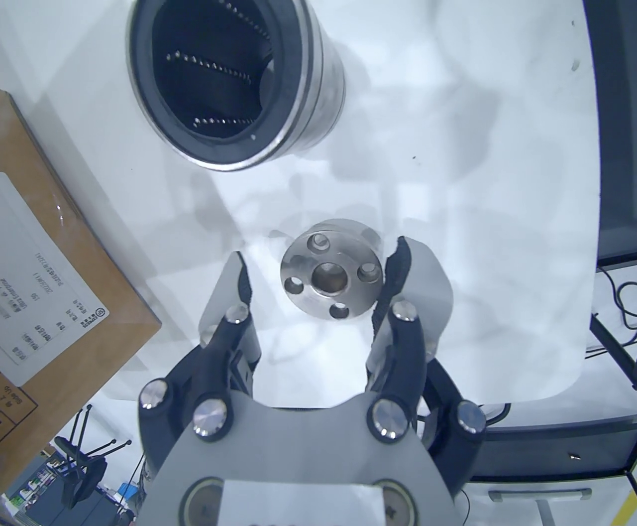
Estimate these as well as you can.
Q1. What distance is there between the surface at [447, 246] and the surface at [153, 283]? Measure in millimeters. Digits only.
A1. 232

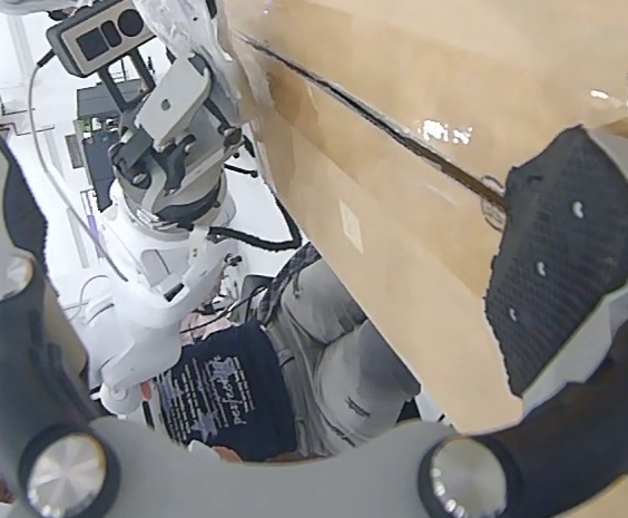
Q2. What distance is there between the surface at [357, 410] and the surface at [41, 304]? Measure in millimeters. Digits only.
A2. 1022

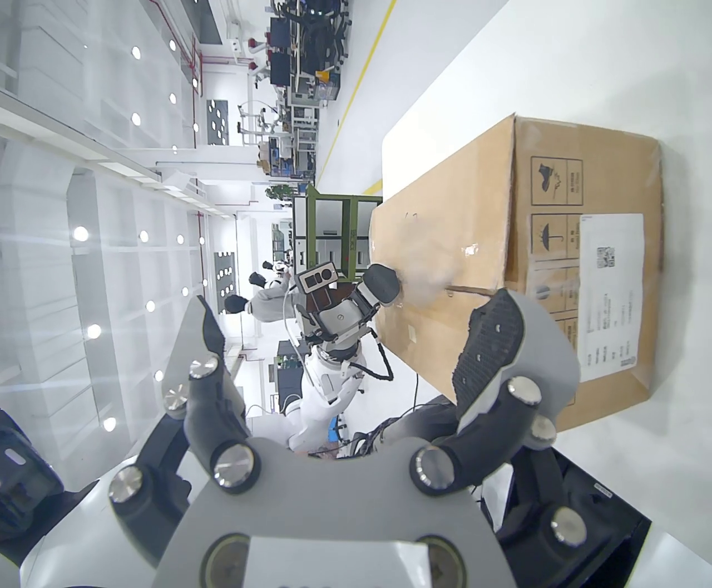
Q3. What distance is there between the surface at [471, 263] and the surface at [326, 279]? Measure in millimeters. Digits only.
A3. 245

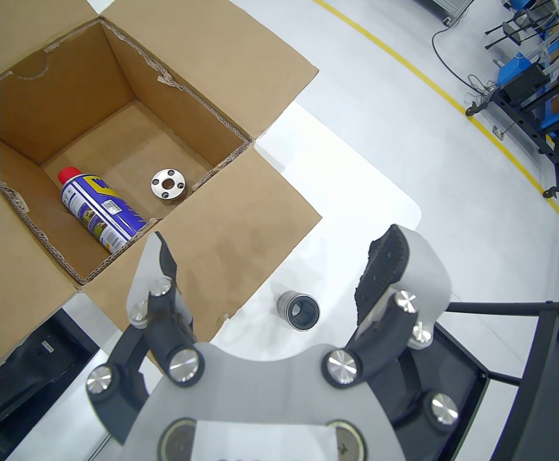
Q4. What distance is there between the surface at [61, 277] and the surface at [415, 52]? Measure in millimeters. Digits only.
A4. 2741

